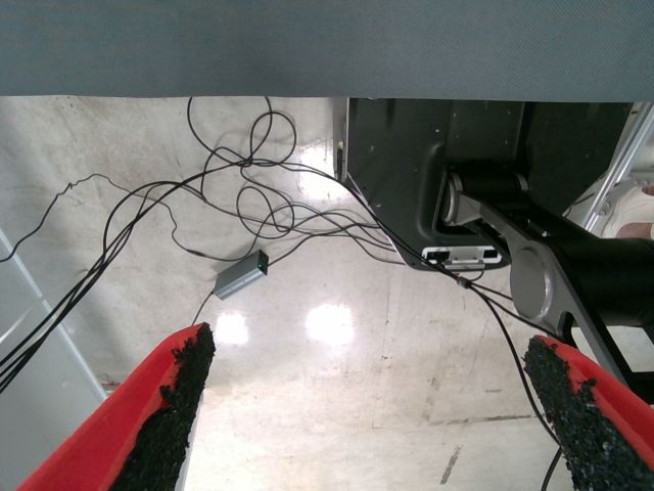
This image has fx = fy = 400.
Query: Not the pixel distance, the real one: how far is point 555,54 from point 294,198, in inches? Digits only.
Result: 44.5
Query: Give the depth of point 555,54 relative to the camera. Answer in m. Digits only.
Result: 0.200
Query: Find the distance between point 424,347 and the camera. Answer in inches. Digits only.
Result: 74.3
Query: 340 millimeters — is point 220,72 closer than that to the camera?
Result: Yep
